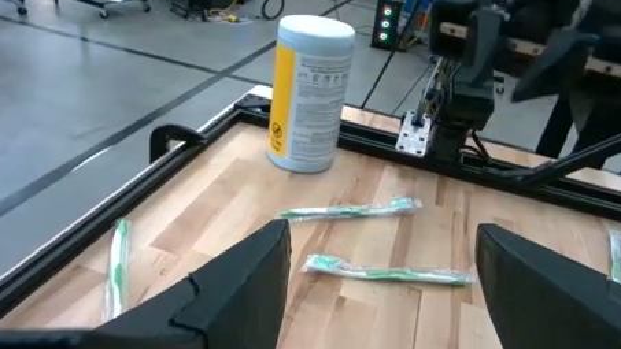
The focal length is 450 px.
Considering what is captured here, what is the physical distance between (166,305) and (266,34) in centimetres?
441.7

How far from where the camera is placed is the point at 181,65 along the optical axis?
337.7cm

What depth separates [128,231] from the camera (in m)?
0.518

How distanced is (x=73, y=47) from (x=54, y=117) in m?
1.135

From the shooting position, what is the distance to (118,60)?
3.261m

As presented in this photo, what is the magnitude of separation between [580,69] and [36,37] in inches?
154.36

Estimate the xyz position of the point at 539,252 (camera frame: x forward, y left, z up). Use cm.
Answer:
(8.4, -4.5, -1.5)

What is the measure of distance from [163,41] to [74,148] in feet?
5.775

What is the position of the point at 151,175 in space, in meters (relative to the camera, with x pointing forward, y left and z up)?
(0.605, 0.209, -0.002)

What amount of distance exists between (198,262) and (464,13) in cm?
37.6

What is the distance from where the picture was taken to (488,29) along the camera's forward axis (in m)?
0.375

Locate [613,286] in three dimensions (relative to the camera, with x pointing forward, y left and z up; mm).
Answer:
(69, -50, -19)

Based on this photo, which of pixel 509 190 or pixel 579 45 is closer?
pixel 579 45

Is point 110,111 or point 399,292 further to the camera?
point 110,111

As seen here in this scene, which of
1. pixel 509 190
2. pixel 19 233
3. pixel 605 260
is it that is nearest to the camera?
pixel 605 260

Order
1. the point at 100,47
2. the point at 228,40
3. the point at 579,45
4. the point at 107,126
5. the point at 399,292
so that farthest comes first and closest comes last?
the point at 228,40, the point at 100,47, the point at 107,126, the point at 399,292, the point at 579,45

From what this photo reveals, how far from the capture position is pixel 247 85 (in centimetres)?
317.9

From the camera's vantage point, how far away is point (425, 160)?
28.85 inches

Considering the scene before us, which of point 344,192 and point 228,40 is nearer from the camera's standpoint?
point 344,192

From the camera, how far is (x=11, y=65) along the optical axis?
2.971 metres

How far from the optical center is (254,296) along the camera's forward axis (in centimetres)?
7.9

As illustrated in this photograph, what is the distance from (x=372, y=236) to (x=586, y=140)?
73.0cm

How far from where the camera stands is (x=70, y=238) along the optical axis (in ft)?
1.604
